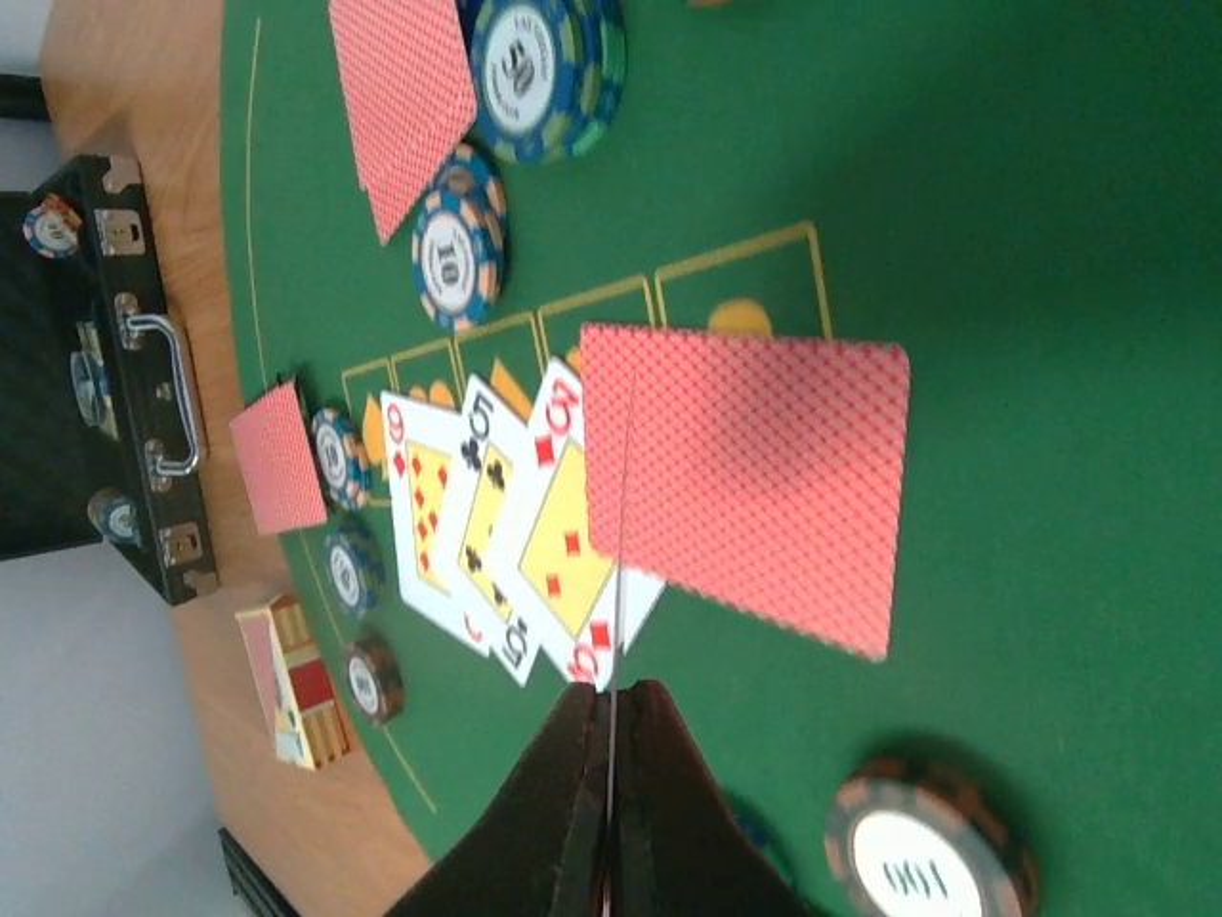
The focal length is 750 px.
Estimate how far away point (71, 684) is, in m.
0.69
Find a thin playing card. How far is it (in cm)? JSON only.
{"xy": [493, 447], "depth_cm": 23.6}
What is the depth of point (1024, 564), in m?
0.13
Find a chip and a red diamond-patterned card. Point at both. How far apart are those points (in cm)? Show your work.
Chip: pixel (919, 849), depth ~ 14.2 cm
Red diamond-patterned card: pixel (766, 440), depth ~ 15.9 cm
Offset across the image ~ 8.3 cm
Depth offset = 15.9 - 14.2 = 1.7 cm
Total distance = sqrt(offset across the image**2 + depth offset**2) = sqrt(8.3**2 + 1.7**2) = 8.5 cm
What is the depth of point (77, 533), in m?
0.65
